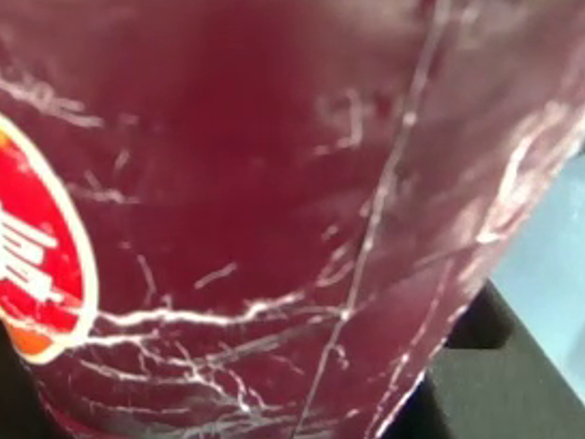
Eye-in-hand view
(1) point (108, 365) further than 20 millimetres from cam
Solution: yes
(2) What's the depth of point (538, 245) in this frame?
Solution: about 373 millimetres
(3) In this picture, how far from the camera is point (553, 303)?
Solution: about 350 millimetres
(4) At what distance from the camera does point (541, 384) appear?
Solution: about 83 millimetres
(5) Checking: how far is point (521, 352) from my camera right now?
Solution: about 86 millimetres
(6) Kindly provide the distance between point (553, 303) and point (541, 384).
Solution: about 282 millimetres
